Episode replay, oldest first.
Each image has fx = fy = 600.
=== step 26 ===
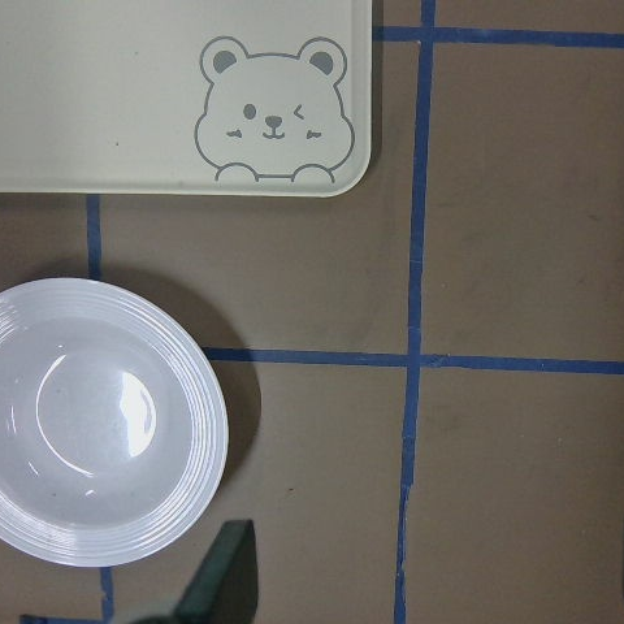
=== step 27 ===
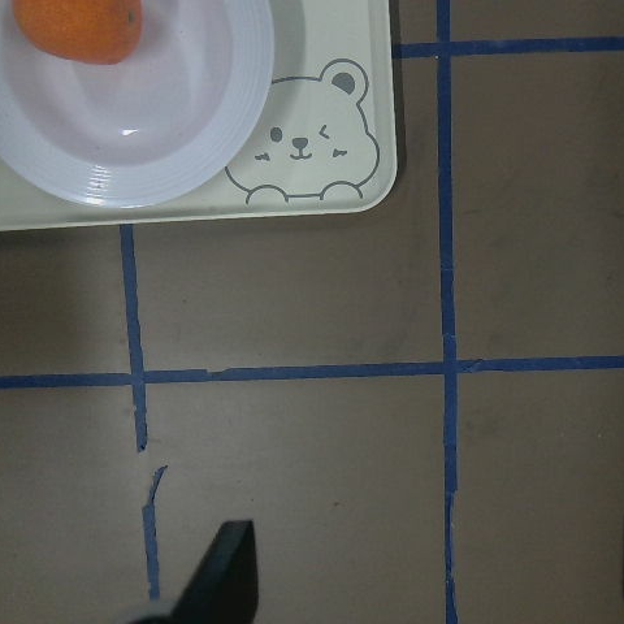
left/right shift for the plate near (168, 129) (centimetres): 17.9 left
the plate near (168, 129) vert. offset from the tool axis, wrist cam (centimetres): 16.7 up
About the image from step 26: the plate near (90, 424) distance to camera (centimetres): 47.4
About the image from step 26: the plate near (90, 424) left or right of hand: left
